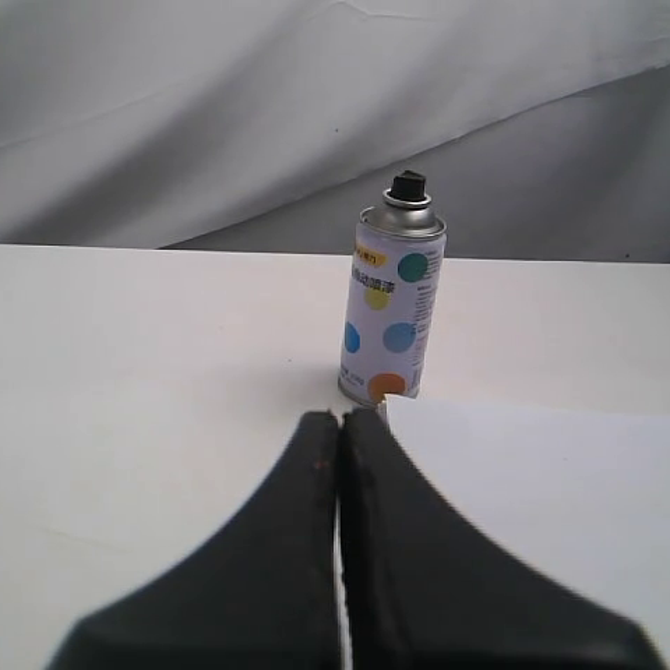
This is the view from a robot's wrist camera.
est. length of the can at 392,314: 6in.
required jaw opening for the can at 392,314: 2in.
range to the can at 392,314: 17in.
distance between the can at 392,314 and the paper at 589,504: 6in.
